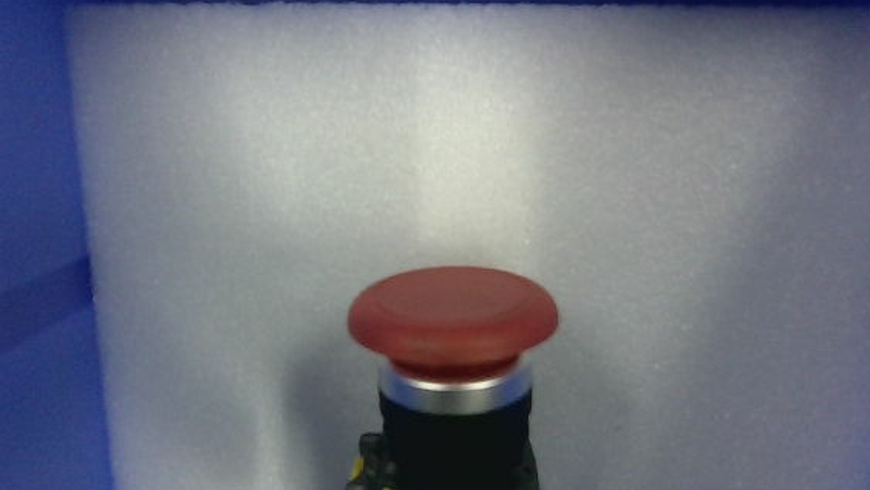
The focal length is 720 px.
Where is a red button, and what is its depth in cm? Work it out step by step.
Location: (445, 325)
Opposite edges: (348, 323), (558, 323)
Size in the image = 558 - 348 = 210 px
Real size ~ 4.0 cm
Depth = focal length * real size / size in the image = 720 * 4.0 / 210 = 13.7 cm
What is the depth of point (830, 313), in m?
0.15
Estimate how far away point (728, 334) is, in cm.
15.4
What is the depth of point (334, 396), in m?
0.17
